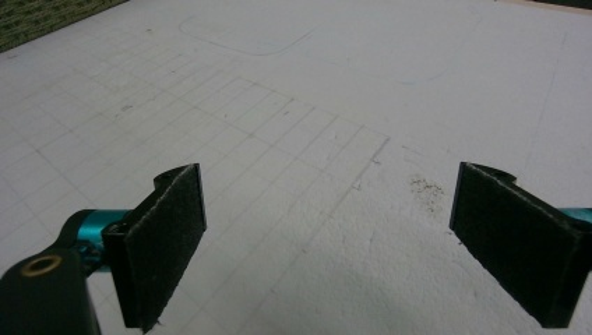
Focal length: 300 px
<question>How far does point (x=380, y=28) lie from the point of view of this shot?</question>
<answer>Approximately 29.9 centimetres.</answer>
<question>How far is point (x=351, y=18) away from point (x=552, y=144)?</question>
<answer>Approximately 22.0 centimetres.</answer>
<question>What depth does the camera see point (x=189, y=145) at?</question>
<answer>Approximately 20.3 centimetres.</answer>
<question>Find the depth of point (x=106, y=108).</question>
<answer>Approximately 23.9 centimetres.</answer>
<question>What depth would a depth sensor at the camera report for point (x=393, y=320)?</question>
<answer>Approximately 12.5 centimetres.</answer>
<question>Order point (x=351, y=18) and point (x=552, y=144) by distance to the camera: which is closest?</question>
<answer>Point (x=552, y=144).</answer>
